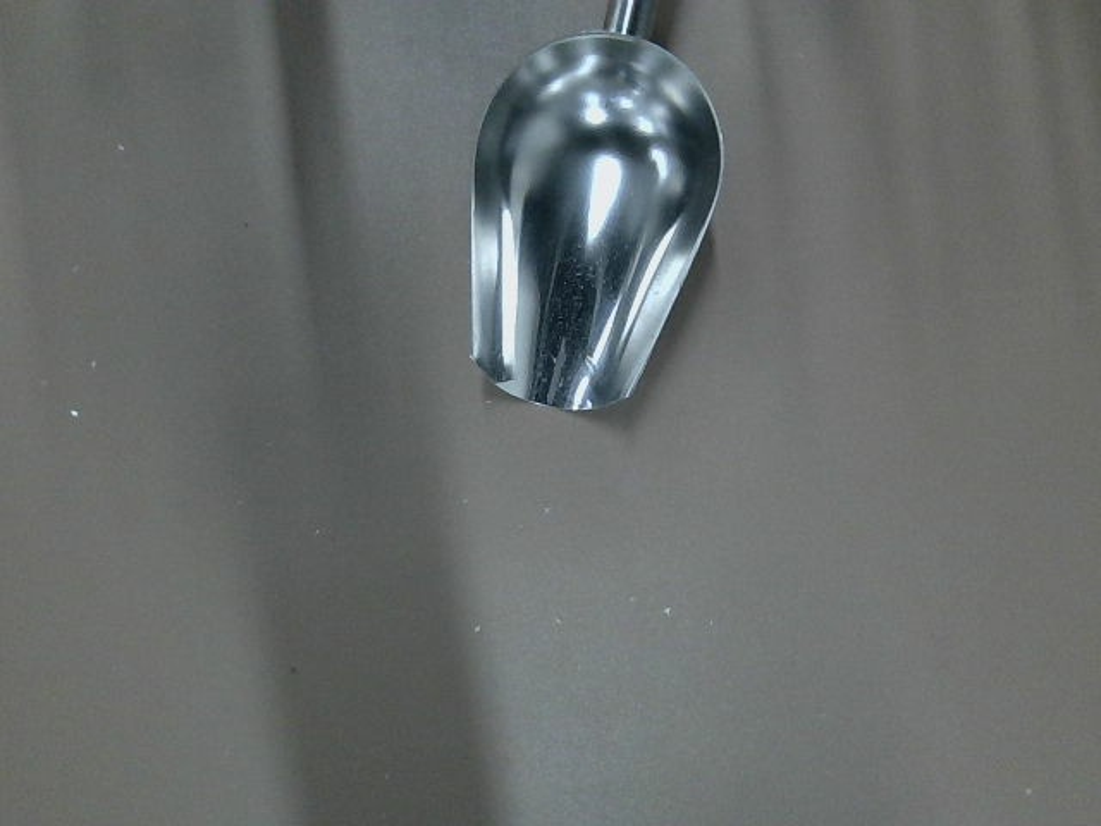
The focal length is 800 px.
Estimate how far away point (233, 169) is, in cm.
35.1
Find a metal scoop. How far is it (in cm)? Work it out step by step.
Location: (594, 241)
Edges: (471, 199), (715, 210)
Size in the image = sqrt((715 - 471)**2 + (210 - 199)**2) = 244 px
Physical size ~ 9.9 cm
Depth = focal length * physical size / size in the image = 800 * 9.9 / 244 = 32.5 cm
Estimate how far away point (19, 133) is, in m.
0.35
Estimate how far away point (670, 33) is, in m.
0.35
